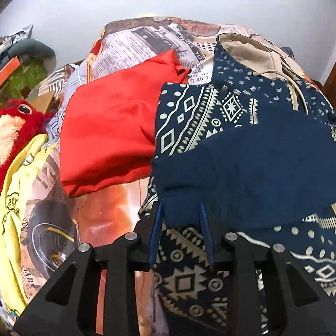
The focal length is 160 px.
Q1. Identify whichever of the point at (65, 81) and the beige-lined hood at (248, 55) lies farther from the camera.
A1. The point at (65, 81) is further.

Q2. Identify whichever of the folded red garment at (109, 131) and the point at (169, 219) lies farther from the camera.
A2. The folded red garment at (109, 131) is further.

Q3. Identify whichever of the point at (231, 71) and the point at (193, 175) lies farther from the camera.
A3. The point at (231, 71) is further.

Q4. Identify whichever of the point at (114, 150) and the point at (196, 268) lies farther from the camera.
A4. The point at (114, 150) is further.

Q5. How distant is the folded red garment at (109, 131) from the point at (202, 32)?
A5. 495 millimetres or so.

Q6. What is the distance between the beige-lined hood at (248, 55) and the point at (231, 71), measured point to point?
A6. I get 96 millimetres.

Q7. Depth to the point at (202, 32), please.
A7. About 389 millimetres from the camera.

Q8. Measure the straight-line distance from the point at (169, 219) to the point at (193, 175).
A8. Straight line: 43 millimetres.

